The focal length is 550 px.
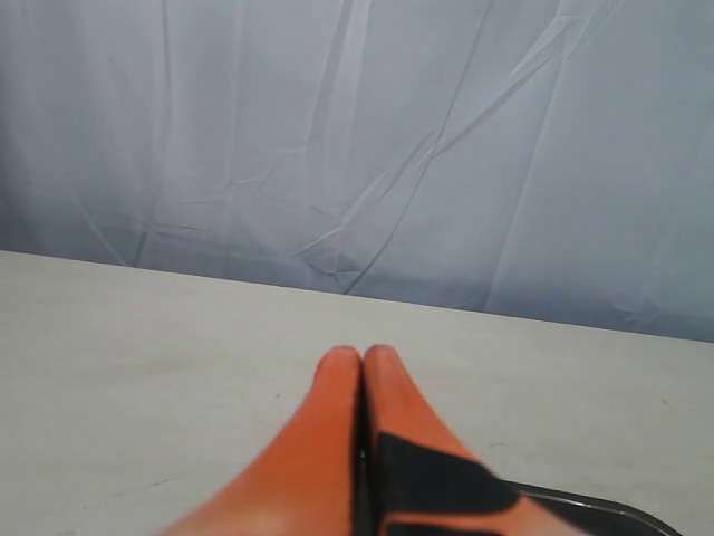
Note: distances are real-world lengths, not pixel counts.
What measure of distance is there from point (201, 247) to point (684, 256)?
2.257 feet

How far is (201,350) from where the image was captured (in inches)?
20.48

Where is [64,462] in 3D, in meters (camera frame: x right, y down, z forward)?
(-0.193, 0.146, 0.369)

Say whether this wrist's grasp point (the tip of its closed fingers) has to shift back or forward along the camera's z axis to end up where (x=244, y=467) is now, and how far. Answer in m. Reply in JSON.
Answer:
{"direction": "forward", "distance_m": 0.278}

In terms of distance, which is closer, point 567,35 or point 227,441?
point 227,441

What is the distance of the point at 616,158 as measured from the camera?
29.14 inches

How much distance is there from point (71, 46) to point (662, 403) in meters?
0.76

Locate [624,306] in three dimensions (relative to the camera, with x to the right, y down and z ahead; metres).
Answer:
(0.404, 0.096, 0.831)

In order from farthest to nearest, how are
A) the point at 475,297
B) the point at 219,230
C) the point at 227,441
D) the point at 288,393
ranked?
the point at 475,297, the point at 219,230, the point at 288,393, the point at 227,441

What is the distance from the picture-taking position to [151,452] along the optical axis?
39.1cm

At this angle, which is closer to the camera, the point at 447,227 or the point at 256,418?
the point at 256,418

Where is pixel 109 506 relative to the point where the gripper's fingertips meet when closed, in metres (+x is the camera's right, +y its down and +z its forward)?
(-0.154, 0.132, 0.226)

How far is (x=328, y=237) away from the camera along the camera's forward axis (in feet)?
2.40

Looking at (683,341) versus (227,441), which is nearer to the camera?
(227,441)

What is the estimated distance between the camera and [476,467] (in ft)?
0.24

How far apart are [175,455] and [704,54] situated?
0.76m

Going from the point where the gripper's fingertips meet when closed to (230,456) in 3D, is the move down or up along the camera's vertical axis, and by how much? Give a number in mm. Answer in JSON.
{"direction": "down", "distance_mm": 124}

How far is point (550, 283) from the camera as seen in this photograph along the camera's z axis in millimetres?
801

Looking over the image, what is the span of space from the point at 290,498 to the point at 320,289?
2.284ft

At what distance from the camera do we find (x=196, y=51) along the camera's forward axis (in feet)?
2.04

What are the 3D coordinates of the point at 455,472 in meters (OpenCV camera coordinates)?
(0.013, 0.030, 0.071)

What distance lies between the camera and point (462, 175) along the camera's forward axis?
72.5cm

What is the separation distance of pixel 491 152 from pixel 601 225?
20.1cm

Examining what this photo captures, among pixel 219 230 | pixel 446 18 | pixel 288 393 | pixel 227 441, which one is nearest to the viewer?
pixel 227 441

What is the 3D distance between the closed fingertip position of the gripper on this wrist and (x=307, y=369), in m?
0.42

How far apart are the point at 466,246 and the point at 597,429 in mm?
298

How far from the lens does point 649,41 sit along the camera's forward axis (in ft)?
2.26
